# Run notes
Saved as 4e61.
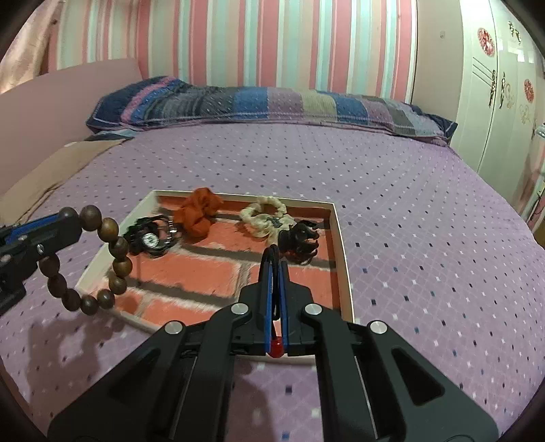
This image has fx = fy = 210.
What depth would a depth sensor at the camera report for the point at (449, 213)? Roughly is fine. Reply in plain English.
I'd say 383 mm.
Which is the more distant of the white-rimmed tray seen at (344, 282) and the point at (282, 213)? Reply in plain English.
My answer is the point at (282, 213).
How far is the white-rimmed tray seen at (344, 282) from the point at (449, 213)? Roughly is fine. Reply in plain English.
Roughly 397 mm in a straight line.
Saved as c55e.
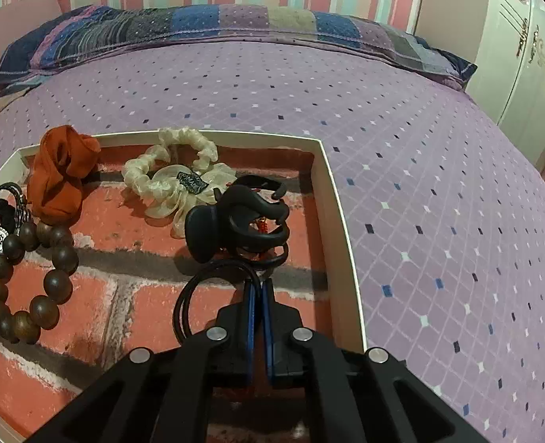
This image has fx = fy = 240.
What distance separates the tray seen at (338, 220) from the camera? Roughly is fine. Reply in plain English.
The tray seen at (338, 220) sits about 135 mm away.
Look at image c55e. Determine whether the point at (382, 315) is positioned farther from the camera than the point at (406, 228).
No
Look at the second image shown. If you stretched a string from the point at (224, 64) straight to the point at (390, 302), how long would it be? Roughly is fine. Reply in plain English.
Approximately 491 mm.
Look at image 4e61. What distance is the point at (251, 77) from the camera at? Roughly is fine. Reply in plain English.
About 1323 mm from the camera.
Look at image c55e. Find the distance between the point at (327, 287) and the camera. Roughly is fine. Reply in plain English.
Close to 140 mm.
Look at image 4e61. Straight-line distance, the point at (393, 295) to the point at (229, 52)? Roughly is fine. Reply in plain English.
That's roughly 1708 mm.
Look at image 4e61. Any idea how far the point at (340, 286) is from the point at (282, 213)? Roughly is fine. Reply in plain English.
Best guess: 143 mm.
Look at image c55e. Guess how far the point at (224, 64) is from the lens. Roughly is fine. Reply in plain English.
415 mm.
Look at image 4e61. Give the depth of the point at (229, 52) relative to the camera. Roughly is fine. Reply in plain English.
Roughly 1196 mm.
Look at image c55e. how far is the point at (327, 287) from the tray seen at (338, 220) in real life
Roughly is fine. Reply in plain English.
~41 mm
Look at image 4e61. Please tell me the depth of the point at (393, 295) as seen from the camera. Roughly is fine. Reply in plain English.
I'd say 232 mm.
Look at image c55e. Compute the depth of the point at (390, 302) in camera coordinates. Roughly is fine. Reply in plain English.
Looks like 140 mm.
